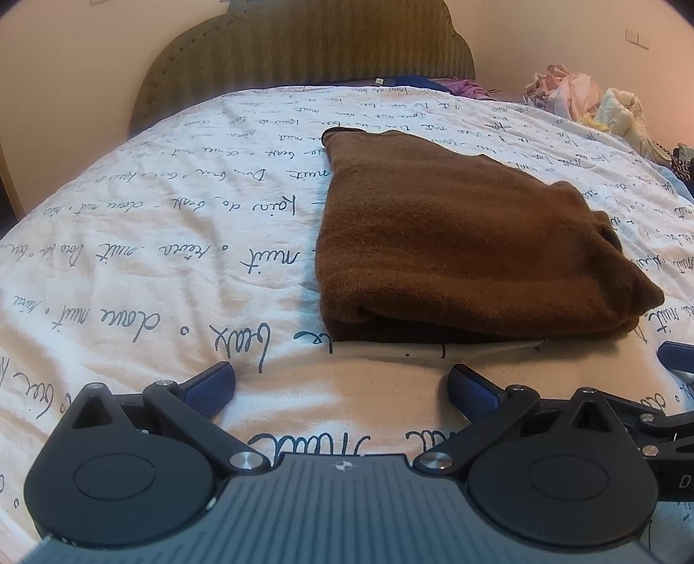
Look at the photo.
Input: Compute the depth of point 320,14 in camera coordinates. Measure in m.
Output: 0.915
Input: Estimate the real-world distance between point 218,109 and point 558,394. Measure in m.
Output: 0.644
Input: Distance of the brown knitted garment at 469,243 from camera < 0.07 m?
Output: no
